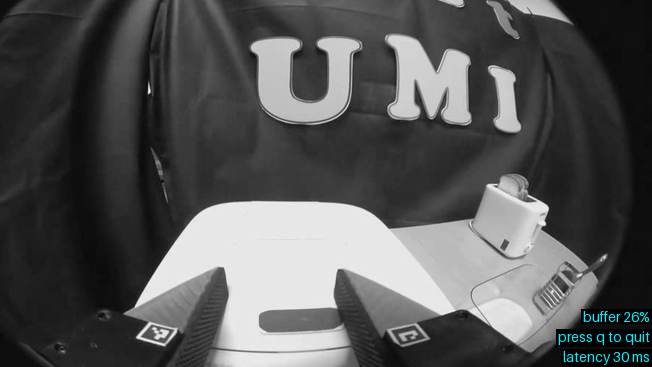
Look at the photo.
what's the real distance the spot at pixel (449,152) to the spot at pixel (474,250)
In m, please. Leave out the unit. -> 0.340
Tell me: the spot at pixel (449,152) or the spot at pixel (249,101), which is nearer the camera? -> spot at pixel (249,101)
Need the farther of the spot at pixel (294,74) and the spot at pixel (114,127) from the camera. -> spot at pixel (294,74)
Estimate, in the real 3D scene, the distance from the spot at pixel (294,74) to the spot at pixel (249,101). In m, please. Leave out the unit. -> 0.141
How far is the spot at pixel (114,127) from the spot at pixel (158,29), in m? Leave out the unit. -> 0.333
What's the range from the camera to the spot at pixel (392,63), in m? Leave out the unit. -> 0.539
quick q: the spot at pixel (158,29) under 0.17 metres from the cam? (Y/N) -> N
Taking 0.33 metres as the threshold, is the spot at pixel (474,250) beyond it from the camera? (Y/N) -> Y
